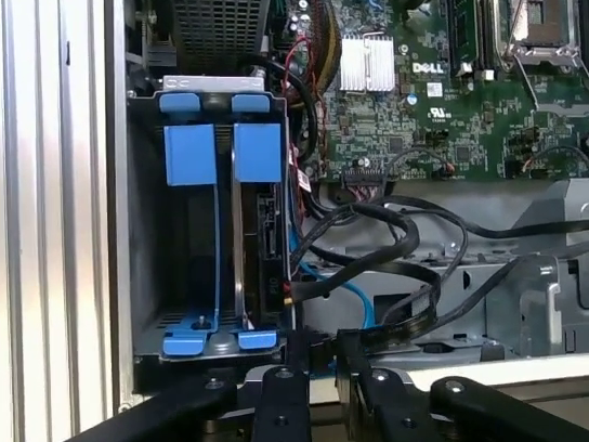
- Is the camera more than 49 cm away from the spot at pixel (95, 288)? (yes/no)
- no
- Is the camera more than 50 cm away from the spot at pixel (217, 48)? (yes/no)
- no
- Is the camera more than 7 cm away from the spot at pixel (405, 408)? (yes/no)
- yes
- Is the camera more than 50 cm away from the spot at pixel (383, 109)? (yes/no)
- no
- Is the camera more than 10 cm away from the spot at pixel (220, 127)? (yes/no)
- yes
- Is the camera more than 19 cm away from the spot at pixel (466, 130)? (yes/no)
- yes
